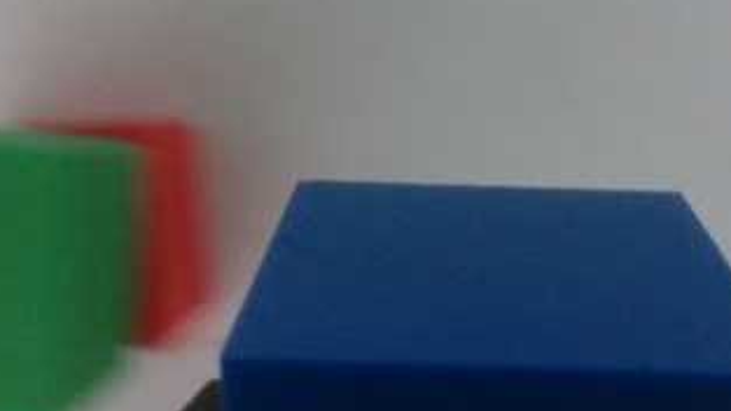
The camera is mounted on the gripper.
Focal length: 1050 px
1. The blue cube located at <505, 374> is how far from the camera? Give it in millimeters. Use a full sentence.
The camera sees the blue cube located at <505, 374> at a depth of 95 millimeters.
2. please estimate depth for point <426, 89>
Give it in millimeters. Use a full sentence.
Point <426, 89> lies at roughly 293 millimeters from the camera.
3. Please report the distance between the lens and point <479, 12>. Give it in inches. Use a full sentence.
The depth of point <479, 12> is 11.5 inches.
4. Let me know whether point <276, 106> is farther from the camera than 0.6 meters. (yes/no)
no
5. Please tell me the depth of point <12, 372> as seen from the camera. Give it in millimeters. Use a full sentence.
The distance between the lens and point <12, 372> is 175 millimeters.
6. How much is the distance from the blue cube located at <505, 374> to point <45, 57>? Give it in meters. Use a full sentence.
Measured in 3D, the distance from the blue cube located at <505, 374> to point <45, 57> is 0.216 meters.
